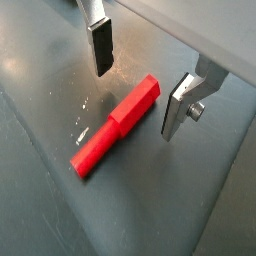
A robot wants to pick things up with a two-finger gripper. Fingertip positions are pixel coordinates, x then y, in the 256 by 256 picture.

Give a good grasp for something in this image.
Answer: [[107, 112], [136, 146]]

